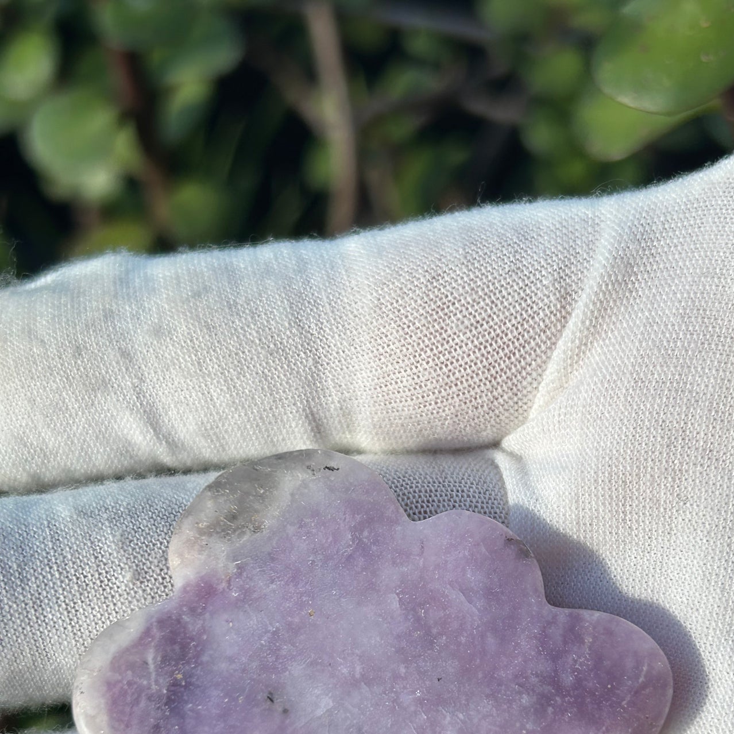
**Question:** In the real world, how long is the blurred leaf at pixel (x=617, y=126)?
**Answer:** 1.6 cm.

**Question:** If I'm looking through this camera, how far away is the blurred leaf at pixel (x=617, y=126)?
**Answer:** 21.5 cm.

